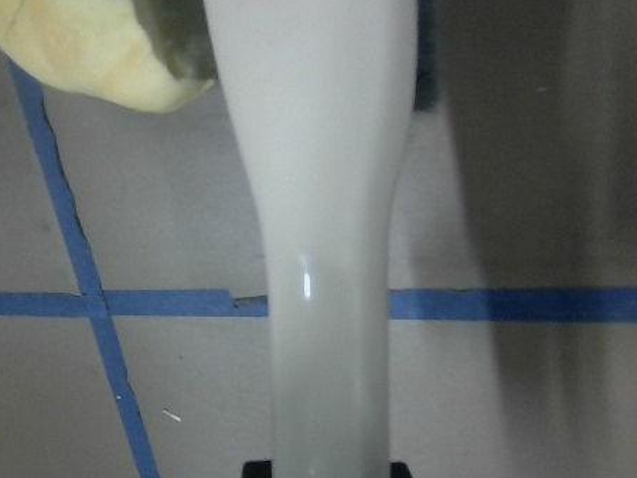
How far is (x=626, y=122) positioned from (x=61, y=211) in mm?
169

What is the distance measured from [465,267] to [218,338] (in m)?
0.085

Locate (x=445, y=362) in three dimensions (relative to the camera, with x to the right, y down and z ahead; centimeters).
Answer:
(3.7, 3.6, 19.2)

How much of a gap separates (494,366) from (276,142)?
4.20 inches

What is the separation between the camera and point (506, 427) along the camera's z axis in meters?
0.194

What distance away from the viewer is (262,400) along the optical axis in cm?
22.0

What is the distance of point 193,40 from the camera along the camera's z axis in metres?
0.166

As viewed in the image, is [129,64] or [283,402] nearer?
[283,402]

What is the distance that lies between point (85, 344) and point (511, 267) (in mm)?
153

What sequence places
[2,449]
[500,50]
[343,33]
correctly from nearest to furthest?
[343,33]
[500,50]
[2,449]

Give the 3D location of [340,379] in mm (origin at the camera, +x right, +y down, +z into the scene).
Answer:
(4, 26, 119)

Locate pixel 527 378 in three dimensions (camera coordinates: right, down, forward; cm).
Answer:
(5.8, 3.9, 18.6)

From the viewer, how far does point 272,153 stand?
4.58 inches

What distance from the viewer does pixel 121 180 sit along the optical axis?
0.668ft

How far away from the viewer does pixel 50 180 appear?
8.37 inches

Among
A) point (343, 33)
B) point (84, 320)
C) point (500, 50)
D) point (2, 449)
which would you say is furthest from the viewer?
point (2, 449)

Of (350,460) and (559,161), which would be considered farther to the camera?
(559,161)

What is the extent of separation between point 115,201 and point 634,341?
6.13 inches

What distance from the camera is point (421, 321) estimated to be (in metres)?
0.189

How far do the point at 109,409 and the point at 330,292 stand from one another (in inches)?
6.40

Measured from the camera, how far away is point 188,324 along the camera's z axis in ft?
0.712

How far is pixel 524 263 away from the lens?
17.4cm

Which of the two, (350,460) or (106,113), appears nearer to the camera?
(350,460)
